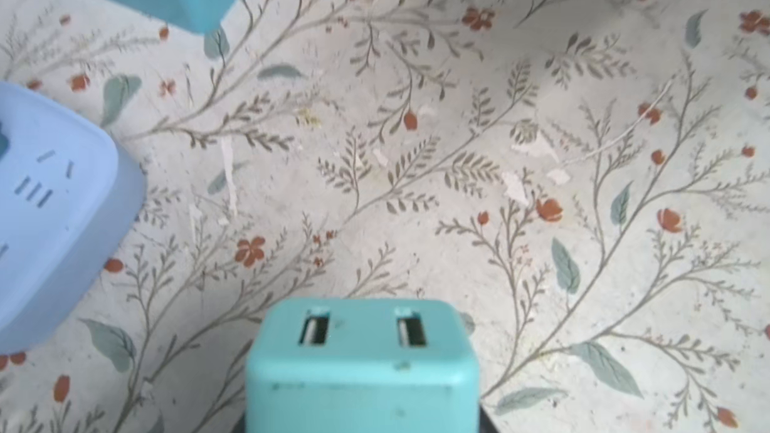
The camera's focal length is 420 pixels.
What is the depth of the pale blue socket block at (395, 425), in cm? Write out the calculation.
Real size: about 3.9 cm
Edge pixels: (246, 424), (477, 427)
Size in the image = sqrt((477 - 246)^2 + (427 - 424)^2) = 231 px
Depth = focal length * real size / size in the image = 420 * 3.9 / 231 = 7.1 cm
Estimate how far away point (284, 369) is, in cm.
6.9
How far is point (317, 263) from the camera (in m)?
0.195
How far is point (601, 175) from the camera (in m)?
0.212
